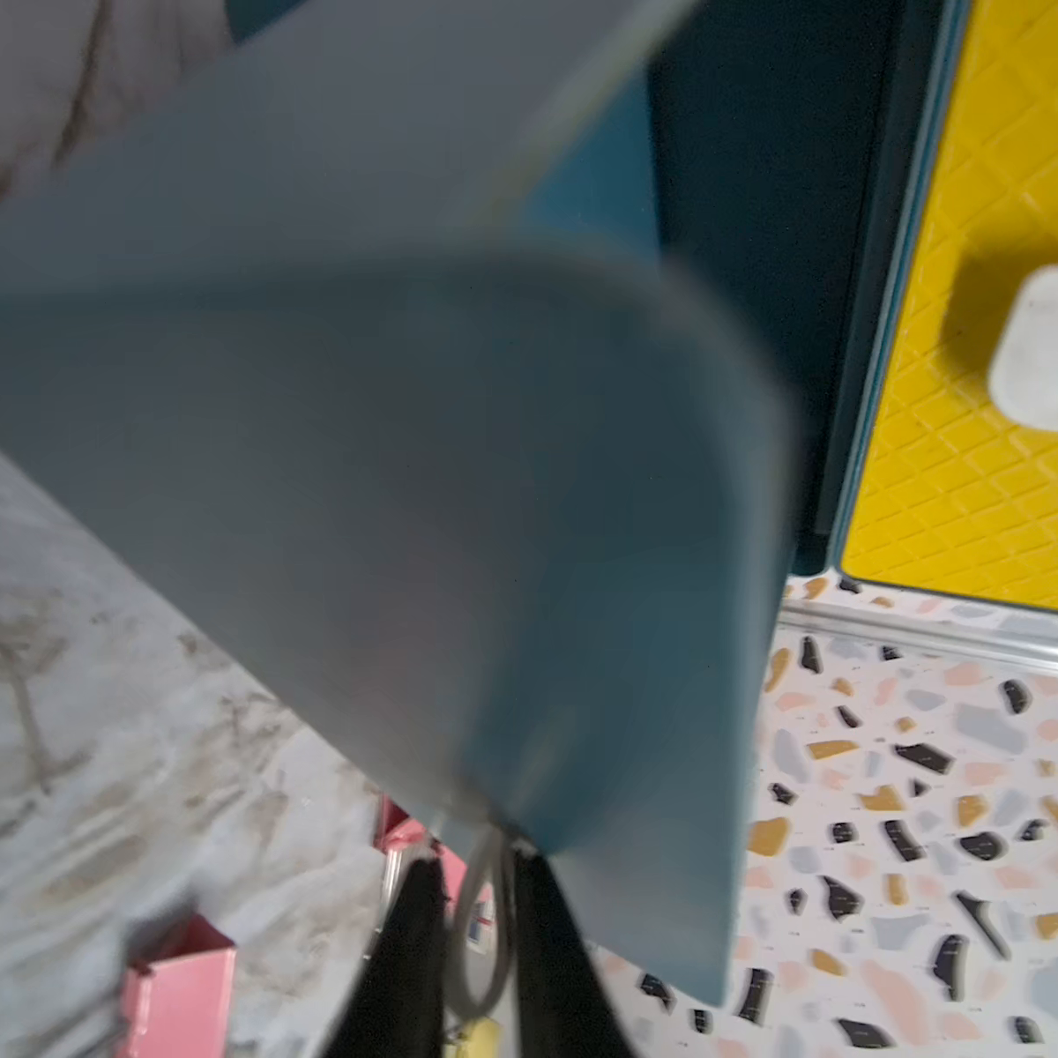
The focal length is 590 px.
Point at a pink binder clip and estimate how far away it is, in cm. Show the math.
Location: (177, 989)
Edge pixels: (123, 983), (231, 993)
Apparent size = sqrt((231 - 123)^2 + (993 - 983)^2) = 108 px
True size ≈ 2.9 cm
Depth = focal length * true size / apparent size = 590 * 2.9 / 108 = 15.8 cm
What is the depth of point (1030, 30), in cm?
9.3
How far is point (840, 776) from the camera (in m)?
0.732
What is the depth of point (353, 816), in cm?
24.0
